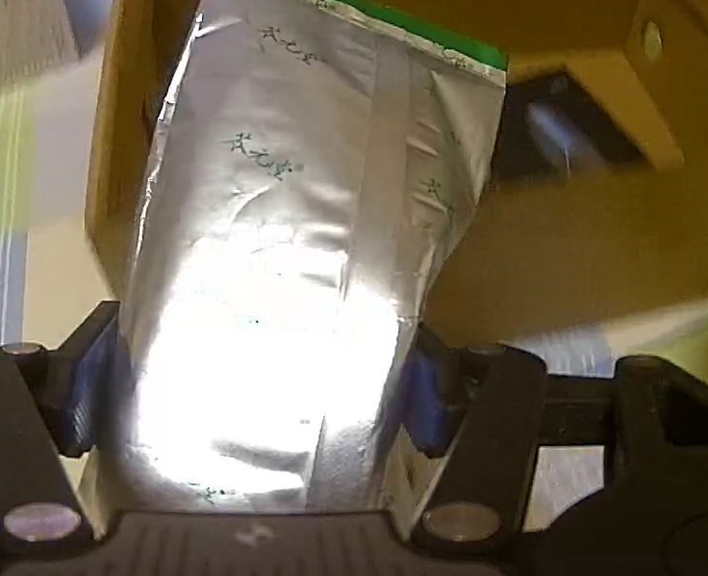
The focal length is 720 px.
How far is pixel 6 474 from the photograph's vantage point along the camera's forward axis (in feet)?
0.226

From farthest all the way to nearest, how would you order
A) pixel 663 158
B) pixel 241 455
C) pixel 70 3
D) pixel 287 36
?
pixel 70 3, pixel 663 158, pixel 287 36, pixel 241 455

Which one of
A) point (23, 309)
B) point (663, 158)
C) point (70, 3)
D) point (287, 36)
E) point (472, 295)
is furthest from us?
point (70, 3)

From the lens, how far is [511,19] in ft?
1.415

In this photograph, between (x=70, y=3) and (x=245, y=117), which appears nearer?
(x=245, y=117)

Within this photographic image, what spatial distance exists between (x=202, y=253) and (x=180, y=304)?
10 mm

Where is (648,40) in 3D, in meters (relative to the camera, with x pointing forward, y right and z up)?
(0.429, 0.201, 0.153)

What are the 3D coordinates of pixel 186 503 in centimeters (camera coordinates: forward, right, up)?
(12.0, -2.8, -3.9)

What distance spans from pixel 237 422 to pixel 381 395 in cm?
2.6

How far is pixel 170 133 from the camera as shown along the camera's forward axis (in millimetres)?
132

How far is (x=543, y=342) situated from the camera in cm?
35.0

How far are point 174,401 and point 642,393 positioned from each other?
0.076 m

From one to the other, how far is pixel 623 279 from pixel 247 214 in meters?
0.231

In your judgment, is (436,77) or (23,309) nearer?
(436,77)

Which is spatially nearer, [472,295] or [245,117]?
[245,117]

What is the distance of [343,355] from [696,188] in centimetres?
19.6

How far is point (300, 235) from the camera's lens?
0.131 metres

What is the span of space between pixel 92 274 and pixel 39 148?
106mm

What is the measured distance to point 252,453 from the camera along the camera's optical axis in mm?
123

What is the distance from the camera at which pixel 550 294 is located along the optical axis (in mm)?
306

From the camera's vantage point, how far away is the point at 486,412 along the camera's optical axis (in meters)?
0.090

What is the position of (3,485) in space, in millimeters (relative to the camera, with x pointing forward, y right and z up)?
(67, -35, -22)

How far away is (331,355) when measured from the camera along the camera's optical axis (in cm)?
12.8
